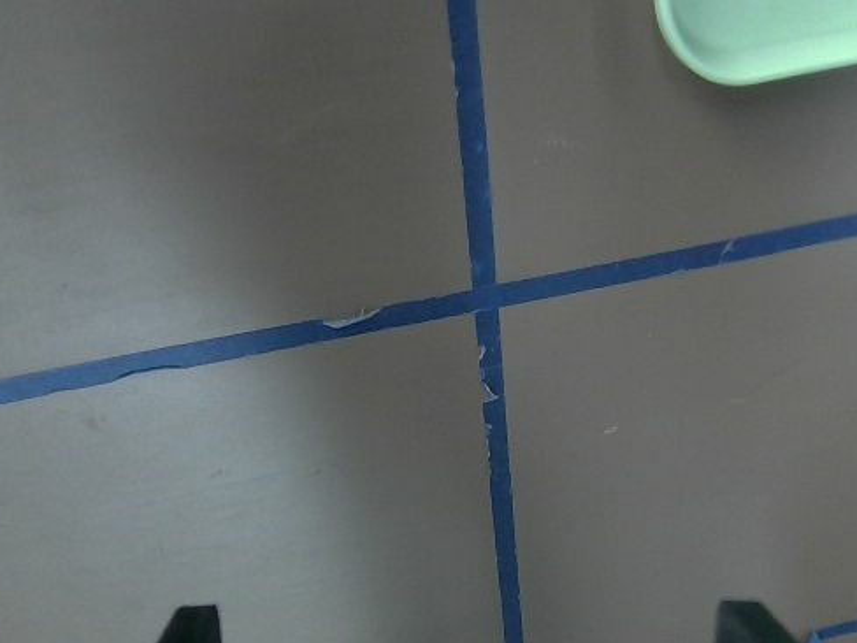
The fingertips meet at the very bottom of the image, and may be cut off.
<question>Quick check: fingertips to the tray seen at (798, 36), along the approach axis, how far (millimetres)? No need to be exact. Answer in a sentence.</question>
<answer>The along-axis distance from the fingertips to the tray seen at (798, 36) works out to 166 millimeters.</answer>
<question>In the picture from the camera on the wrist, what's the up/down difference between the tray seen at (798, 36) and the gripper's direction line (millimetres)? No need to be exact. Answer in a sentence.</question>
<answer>In the gripper's frame, the tray seen at (798, 36) sits relative to its pointing line, up or down, at 144 millimeters up.</answer>
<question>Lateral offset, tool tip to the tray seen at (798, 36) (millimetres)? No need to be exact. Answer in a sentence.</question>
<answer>The horizontal offset in the image from the tool tip to the tray seen at (798, 36) is 123 millimeters right.</answer>
